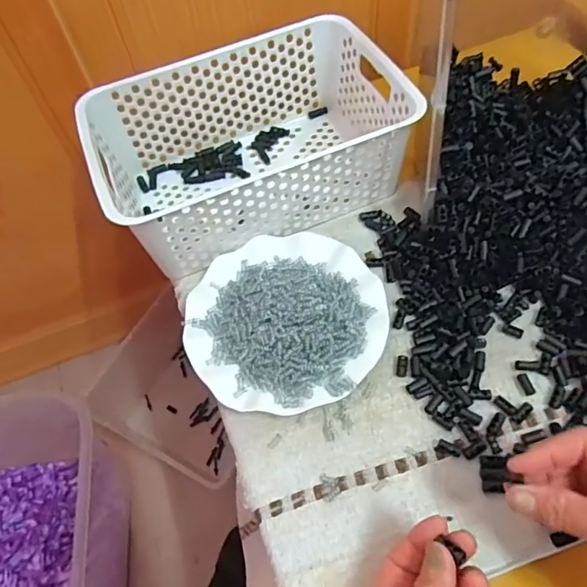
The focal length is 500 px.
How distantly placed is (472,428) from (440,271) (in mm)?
144

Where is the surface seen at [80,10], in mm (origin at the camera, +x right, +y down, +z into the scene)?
(-229, -305, 533)

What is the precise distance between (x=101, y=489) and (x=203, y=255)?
21.78 inches

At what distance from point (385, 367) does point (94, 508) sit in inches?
24.52

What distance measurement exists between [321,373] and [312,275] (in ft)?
0.319

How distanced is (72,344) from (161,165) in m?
0.551

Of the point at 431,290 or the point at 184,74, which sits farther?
the point at 184,74

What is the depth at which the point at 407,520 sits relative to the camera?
0.375 m

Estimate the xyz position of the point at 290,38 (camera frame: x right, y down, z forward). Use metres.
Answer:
(-0.004, -0.284, 0.552)

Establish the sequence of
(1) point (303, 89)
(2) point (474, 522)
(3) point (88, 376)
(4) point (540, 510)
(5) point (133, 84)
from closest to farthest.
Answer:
(4) point (540, 510) < (2) point (474, 522) < (5) point (133, 84) < (1) point (303, 89) < (3) point (88, 376)

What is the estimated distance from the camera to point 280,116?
0.617 m

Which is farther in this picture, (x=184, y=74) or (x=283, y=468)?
(x=184, y=74)

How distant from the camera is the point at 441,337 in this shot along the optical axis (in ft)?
1.450

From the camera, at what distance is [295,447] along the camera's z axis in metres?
0.414

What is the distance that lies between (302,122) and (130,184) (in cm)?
22.5

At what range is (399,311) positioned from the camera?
1.534ft

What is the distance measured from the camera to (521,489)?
30.5 centimetres

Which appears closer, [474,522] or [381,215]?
[474,522]

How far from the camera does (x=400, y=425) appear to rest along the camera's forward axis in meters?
0.415

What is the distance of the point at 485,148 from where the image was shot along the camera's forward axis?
1.628 ft

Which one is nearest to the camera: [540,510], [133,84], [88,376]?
[540,510]

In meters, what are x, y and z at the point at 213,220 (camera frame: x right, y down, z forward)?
(-0.073, -0.067, 0.452)

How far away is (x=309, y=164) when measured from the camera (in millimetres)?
448
